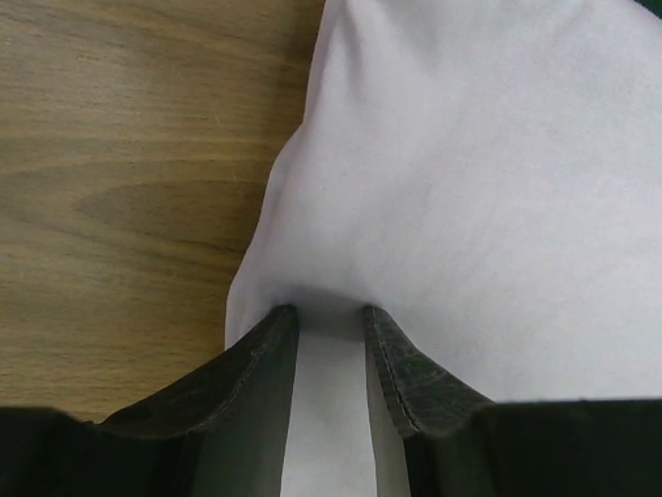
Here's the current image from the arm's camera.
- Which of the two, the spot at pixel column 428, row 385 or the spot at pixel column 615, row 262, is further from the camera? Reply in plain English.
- The spot at pixel column 615, row 262, by depth.
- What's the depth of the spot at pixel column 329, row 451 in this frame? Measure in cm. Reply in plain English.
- It's about 15.9 cm away.
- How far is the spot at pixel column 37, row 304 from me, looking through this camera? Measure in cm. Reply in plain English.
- Roughly 14.4 cm from the viewpoint.
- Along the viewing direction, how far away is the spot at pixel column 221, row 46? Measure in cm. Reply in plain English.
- It's 13.4 cm away.
